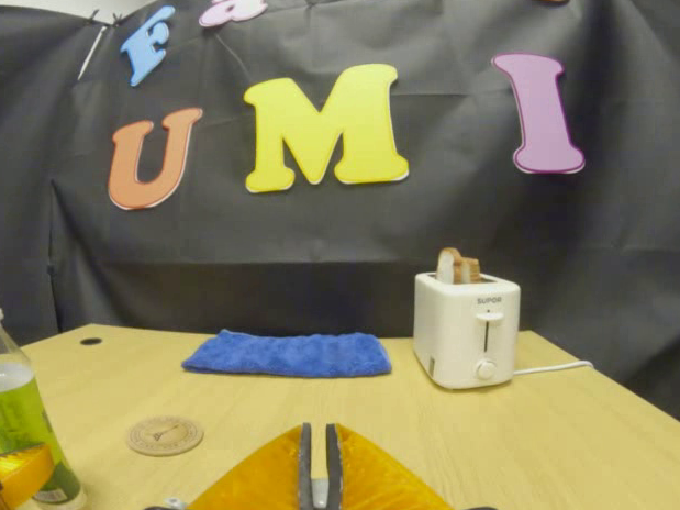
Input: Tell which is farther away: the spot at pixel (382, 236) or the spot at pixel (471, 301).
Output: The spot at pixel (382, 236)
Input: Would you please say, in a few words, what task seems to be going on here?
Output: Possibly making toast
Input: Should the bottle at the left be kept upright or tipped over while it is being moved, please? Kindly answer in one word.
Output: Upright
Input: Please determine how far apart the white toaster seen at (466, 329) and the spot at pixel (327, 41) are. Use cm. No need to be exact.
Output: 80 centimetres
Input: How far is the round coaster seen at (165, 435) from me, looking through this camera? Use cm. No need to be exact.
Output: 30 centimetres
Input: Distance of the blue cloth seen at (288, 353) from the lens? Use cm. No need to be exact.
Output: 58 centimetres
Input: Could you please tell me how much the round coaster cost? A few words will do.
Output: Can't tell from the photo
